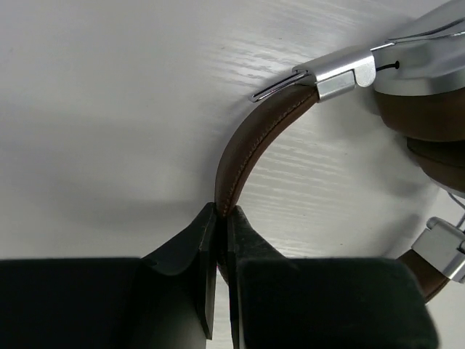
(1) From the jaws, how far left or right is the brown headband at (285, 107)? No need to be exact. Reply in plain English.
Solution: Roughly 27 millimetres to the right.
(2) Robot, how far forward along the tool axis is the brown headband at (285, 107) from your fingertips? No need to be exact. Reply in plain English.
Solution: It's 16 millimetres.
